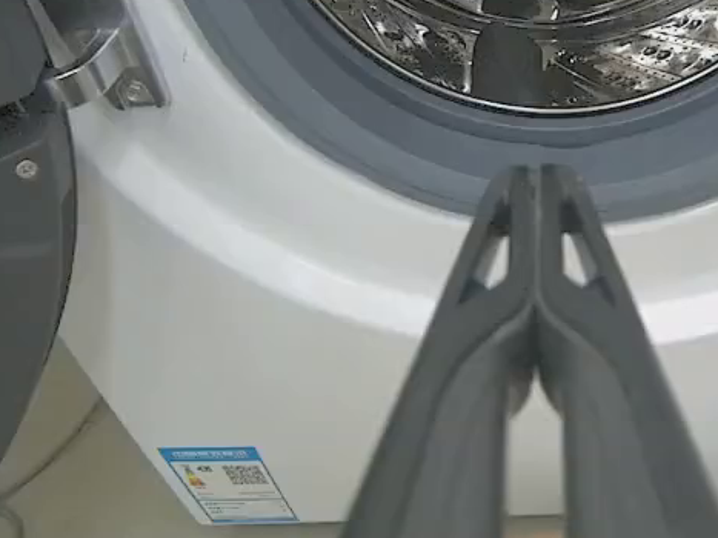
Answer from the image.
Q1. Does the spot at pixel (380, 288) fall at a range of less than 100 cm from the camera?
[A] No
[B] Yes
A1. B

Q2. Does the spot at pixel (36, 518) fall at a range of less than 200 cm from the camera?
[A] Yes
[B] No
A2. A

Q3. Does the spot at pixel (0, 409) fall at a range of less than 80 cm from the camera?
[A] No
[B] Yes
A3. B

Q4. Does the spot at pixel (415, 160) fall at a range of less than 19 cm from the camera?
[A] Yes
[B] No
A4. B

Q5. Does the spot at pixel (103, 383) fall at a range of less than 30 cm from the camera?
[A] Yes
[B] No
A5. B

Q6. Does the spot at pixel (255, 411) fall at a range of less than 90 cm from the camera?
[A] No
[B] Yes
A6. B

